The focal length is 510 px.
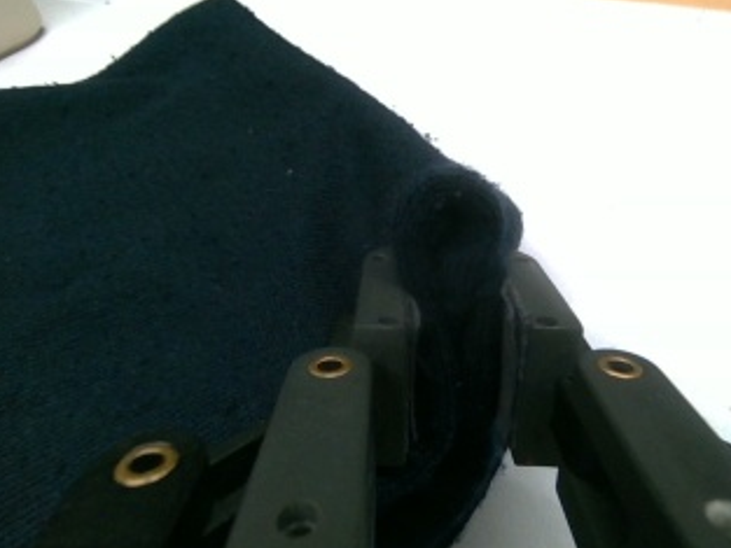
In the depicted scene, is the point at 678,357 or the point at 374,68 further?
the point at 374,68

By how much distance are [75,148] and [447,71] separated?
153mm

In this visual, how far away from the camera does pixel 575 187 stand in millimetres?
165

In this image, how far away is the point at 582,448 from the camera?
6.5 centimetres

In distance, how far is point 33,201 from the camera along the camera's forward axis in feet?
0.581

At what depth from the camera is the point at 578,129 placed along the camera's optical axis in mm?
185

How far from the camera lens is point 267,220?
0.159 meters

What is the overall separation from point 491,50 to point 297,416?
0.222m

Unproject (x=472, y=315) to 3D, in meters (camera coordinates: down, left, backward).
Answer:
(0.008, -0.020, -0.091)

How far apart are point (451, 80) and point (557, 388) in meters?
0.179

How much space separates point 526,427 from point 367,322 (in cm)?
3.0

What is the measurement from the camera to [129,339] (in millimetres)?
126

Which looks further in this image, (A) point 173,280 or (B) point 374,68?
(B) point 374,68

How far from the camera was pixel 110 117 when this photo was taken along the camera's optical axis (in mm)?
200

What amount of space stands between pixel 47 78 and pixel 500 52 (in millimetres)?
238

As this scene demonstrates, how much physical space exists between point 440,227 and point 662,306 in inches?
2.99

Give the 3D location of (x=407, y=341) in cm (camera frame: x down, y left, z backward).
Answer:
(1.1, -0.7, -8.0)

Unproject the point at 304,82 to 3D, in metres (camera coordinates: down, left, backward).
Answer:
(-0.072, 0.022, -0.193)

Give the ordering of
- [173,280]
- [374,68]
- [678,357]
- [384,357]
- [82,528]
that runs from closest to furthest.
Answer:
[82,528] < [384,357] < [678,357] < [173,280] < [374,68]

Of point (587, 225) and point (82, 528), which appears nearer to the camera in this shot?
point (82, 528)

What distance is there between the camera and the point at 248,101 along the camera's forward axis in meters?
0.194

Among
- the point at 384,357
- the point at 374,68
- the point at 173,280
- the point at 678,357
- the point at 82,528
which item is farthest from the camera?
the point at 374,68

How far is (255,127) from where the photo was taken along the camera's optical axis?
0.613 feet
